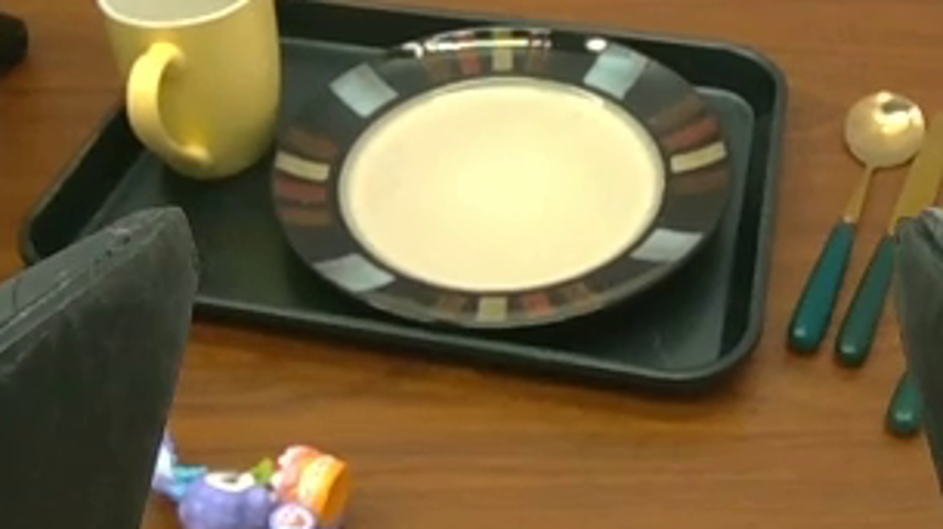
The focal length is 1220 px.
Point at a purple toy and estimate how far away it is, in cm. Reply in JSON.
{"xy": [279, 508], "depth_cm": 42.5}
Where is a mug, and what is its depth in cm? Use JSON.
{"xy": [190, 4], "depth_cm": 60.7}
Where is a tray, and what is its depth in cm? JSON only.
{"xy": [678, 338], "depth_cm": 52.9}
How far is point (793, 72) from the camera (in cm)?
68.8
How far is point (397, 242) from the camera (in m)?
0.566
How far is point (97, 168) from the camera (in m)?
0.609
